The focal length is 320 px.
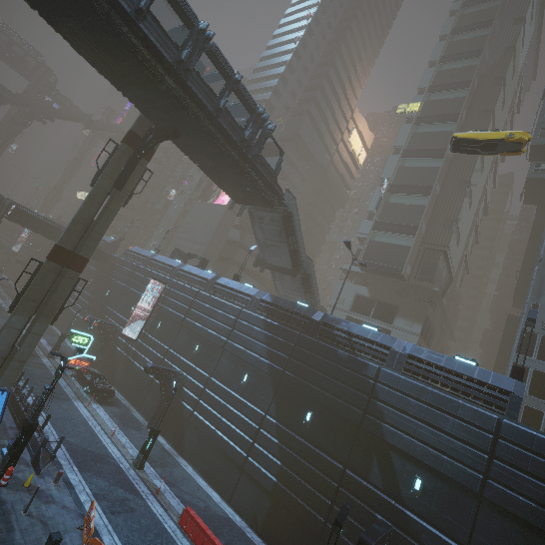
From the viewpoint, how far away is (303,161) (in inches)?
2386

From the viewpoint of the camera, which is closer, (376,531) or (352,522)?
(376,531)

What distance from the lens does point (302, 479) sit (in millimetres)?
19790

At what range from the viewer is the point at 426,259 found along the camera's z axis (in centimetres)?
4158

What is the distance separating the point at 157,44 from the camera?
1558 cm

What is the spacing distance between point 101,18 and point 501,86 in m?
53.1

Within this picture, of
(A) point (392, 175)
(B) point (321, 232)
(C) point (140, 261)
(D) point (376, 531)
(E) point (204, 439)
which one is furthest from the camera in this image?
(B) point (321, 232)

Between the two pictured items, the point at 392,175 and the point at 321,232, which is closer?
the point at 392,175

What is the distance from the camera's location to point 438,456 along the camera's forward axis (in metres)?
16.9

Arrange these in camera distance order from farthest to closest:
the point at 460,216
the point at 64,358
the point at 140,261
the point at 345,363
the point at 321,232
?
the point at 321,232
the point at 460,216
the point at 140,261
the point at 345,363
the point at 64,358

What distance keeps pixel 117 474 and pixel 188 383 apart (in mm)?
8756

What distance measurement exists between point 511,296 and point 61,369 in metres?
89.6

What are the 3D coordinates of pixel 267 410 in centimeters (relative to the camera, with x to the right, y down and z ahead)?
(-44, 954, 2268)

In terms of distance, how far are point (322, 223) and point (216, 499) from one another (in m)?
58.1

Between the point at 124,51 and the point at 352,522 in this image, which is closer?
the point at 124,51

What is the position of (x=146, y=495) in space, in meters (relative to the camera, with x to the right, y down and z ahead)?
(-7.09, 12.39, 18.18)

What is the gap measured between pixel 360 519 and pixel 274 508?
17.3 ft

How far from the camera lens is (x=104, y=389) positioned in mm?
27269

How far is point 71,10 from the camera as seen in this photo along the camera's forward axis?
14.0 m

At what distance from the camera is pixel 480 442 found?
16324 mm

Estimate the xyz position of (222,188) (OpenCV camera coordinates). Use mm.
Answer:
(-4316, -7189, 26577)

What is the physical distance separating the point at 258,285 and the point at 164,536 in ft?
137

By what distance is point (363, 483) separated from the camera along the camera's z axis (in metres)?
18.0
